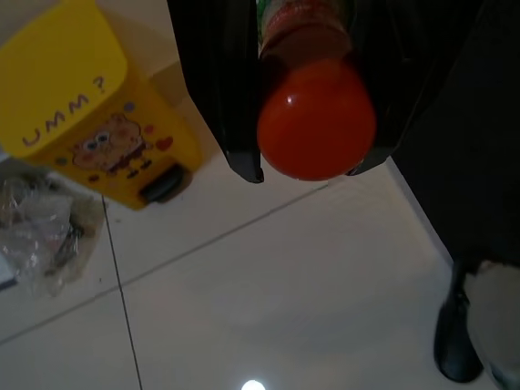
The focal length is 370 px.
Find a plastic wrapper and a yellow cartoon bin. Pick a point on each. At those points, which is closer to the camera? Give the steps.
Plastic wrapper: at (47, 232), depth ≈ 61.1 cm
Yellow cartoon bin: at (72, 108), depth ≈ 41.5 cm
Depths: 41.5 < 61.1
Closer to the camera: yellow cartoon bin
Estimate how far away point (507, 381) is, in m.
0.25
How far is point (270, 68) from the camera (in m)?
0.07
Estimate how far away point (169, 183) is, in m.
0.65
